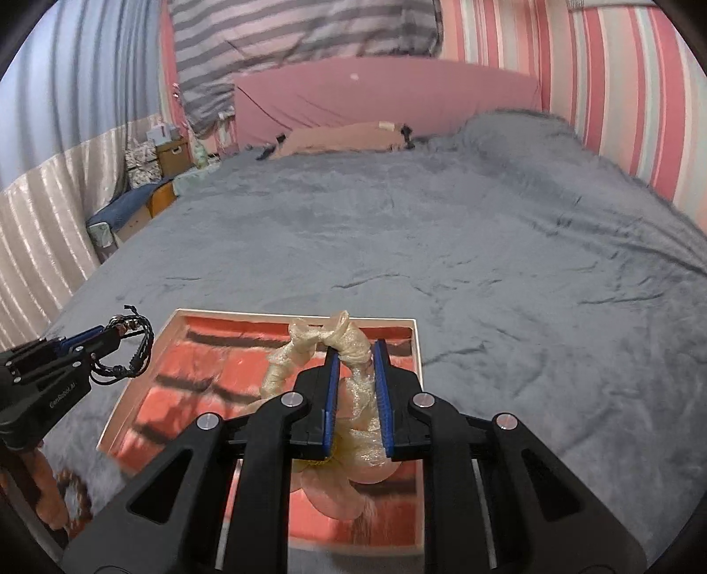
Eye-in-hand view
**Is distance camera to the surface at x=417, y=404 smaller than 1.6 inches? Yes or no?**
No

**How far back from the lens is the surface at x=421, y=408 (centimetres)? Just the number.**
7.1

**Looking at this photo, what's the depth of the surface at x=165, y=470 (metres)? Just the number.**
0.041

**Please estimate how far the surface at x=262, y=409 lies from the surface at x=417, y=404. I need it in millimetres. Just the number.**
45

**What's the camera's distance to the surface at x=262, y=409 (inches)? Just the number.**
2.7

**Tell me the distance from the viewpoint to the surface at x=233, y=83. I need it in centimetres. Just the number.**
132.7

